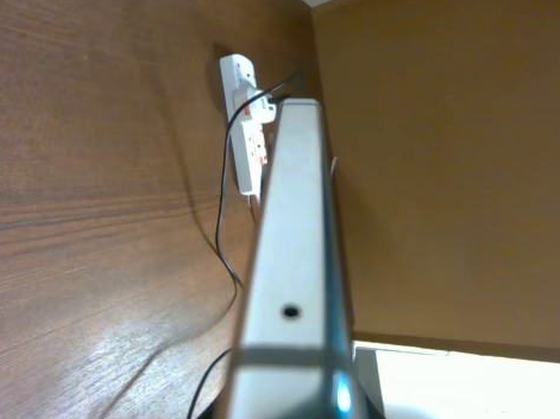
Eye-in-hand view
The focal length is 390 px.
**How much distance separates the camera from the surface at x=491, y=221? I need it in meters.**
0.760 m

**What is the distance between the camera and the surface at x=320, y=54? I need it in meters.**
0.943 m

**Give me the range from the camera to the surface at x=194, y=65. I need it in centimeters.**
52.4 cm

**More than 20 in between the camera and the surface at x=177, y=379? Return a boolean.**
False

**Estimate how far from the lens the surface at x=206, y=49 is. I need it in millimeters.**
549 mm

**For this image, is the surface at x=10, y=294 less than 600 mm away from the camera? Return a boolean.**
True

